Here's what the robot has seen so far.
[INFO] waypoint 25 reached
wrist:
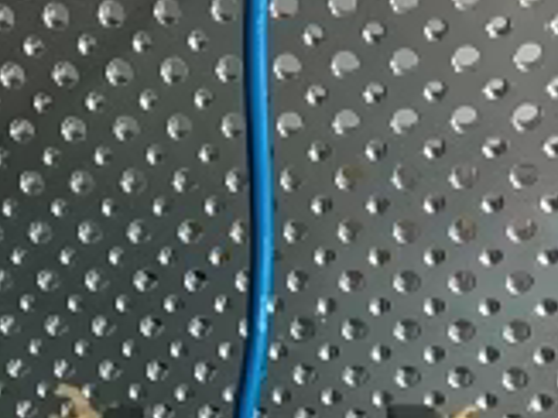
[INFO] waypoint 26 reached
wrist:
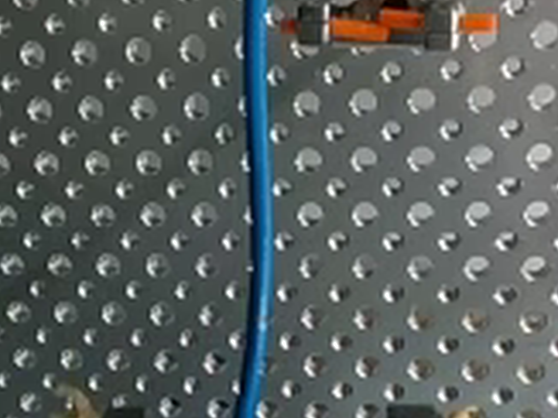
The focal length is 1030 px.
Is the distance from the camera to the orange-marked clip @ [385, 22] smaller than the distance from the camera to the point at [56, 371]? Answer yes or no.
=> Yes
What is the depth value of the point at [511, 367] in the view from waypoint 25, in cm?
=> 38.7 centimeters
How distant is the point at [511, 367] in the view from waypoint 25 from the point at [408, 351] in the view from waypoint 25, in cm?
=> 3.9 centimeters
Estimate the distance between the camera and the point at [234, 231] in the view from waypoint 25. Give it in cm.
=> 38.7 centimeters
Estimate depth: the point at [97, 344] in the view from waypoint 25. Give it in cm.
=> 41.0 centimeters
